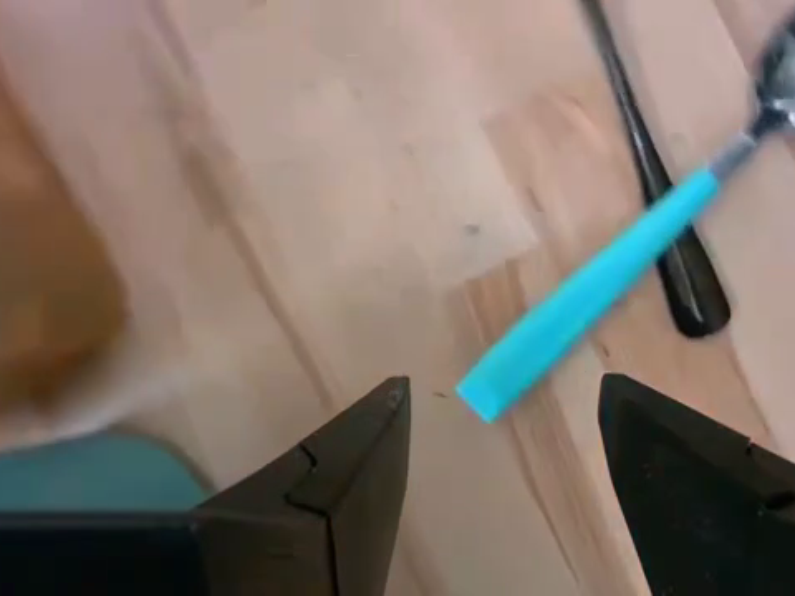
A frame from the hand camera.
How far left or right of the fingertips is the teal-handled spoon located at <585, 307>?
a) right 3.3 cm
b) left 3.3 cm
=> a)
What is the forward (approach-axis) distance from the jaw tips to the teal-handled spoon located at <585, 307>?
a) 7.3 cm
b) 12.2 cm
=> a)
